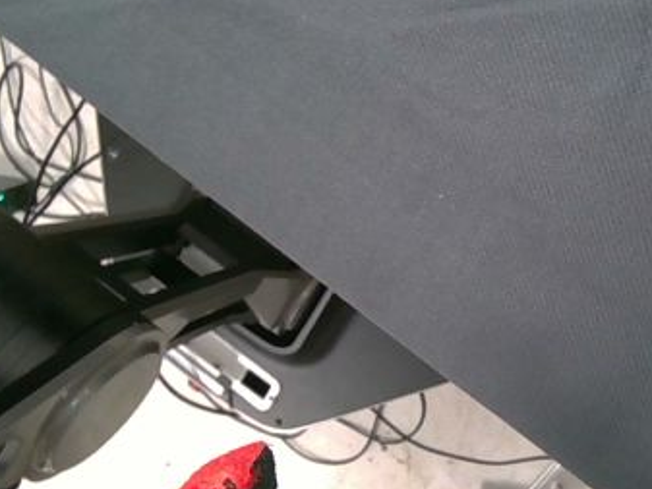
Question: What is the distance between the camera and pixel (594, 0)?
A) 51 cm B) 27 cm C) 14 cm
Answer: C) 14 cm

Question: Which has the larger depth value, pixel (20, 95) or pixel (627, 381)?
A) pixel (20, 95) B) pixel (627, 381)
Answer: A) pixel (20, 95)

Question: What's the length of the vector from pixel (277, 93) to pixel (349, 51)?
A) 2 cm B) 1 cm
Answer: A) 2 cm

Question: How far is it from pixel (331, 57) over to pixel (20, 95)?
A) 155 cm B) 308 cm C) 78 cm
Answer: A) 155 cm

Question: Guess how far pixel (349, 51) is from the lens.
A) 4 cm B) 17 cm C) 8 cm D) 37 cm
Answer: B) 17 cm

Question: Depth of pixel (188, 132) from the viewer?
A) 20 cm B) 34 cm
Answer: A) 20 cm

